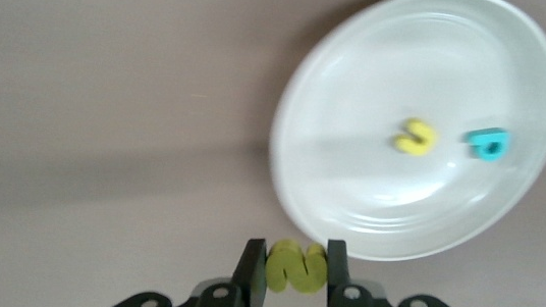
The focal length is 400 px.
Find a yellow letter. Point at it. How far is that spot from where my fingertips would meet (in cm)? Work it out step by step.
Where the fingertips would meet: at (298, 263), depth ≈ 16.4 cm
Yellow letter: at (293, 266), depth ≈ 14.9 cm
Ahead = object depth − fingertip depth = 14.9 − 16.4 = -1.5 cm
Right of the fingertips ≈ -0.1 cm
Down from the fingertips ≈ -0.4 cm
Straight-line distance = √(ahead² + right² + down²) = √((-1.5)² + (-0.1)² + (-0.4)²) = 1.6 cm
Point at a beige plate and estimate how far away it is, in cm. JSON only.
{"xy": [332, 88], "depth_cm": 24.9}
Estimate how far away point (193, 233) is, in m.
0.28
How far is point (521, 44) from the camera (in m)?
0.25
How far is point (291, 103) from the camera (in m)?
0.23
